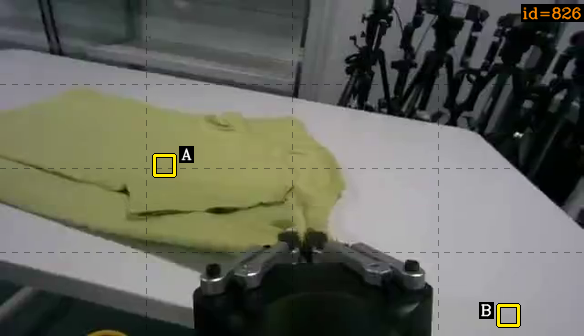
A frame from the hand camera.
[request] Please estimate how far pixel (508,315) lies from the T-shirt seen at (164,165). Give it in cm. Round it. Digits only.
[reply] 39
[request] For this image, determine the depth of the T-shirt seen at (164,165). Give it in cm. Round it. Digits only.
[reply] 38
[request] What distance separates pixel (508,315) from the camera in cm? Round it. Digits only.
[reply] 25
